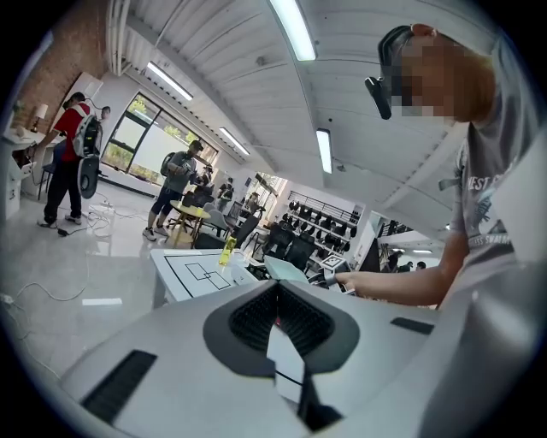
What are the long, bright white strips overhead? Ceiling lights
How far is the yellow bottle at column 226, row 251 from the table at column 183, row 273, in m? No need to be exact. Around 0.2m.
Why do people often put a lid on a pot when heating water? A lid keeps the heat in, so the water boils sooner.
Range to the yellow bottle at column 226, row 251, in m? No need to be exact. Close to 0.6m.
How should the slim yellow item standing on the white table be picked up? Grip it gently around its middle and lift it straight up so it doesn't tip over.
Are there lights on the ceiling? Yes, several long lights are on the ceiling.
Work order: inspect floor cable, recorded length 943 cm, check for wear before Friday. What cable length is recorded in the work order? The recorded cable length is 943 cm.
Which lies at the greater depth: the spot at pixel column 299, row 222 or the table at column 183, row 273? The spot at pixel column 299, row 222 sits farther back.
